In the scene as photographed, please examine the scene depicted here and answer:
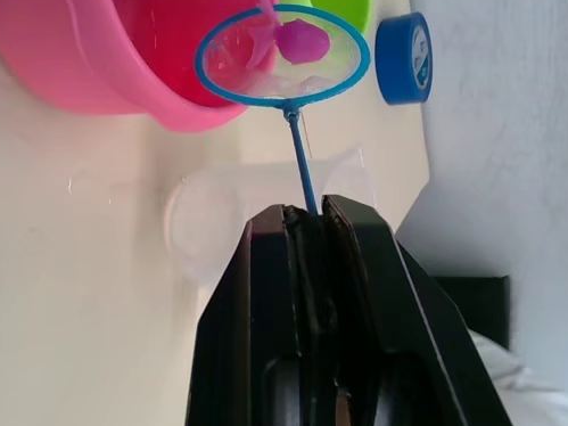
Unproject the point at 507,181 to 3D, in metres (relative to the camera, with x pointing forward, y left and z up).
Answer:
(0.811, -0.405, 0.057)

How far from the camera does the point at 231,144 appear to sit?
318 millimetres

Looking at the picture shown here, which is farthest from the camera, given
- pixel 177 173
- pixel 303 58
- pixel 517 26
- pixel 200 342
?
pixel 517 26

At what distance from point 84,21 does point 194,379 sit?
0.13 metres

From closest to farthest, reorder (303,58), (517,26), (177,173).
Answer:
(303,58) < (177,173) < (517,26)

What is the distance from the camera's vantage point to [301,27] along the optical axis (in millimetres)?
197

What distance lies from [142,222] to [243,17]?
131 millimetres

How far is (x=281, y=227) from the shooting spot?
0.253 feet

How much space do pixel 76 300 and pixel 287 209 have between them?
18.2cm

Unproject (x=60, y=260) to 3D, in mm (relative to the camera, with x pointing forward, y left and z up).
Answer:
(218, 111, -24)

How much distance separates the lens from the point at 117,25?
140 millimetres

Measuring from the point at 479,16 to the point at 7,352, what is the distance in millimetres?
749

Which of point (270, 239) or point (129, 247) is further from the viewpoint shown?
point (129, 247)

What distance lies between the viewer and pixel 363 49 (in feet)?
0.61

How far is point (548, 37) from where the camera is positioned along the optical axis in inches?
26.16

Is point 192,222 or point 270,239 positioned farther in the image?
point 192,222

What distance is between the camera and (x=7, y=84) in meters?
0.19

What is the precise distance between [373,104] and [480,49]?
28.8cm

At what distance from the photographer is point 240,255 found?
7.2 cm

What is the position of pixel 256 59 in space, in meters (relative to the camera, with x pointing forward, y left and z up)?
(0.192, 0.012, 0.067)

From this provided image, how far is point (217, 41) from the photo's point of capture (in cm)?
18.5

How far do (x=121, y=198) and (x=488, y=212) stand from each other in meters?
0.78

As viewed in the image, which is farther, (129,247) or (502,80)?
(502,80)
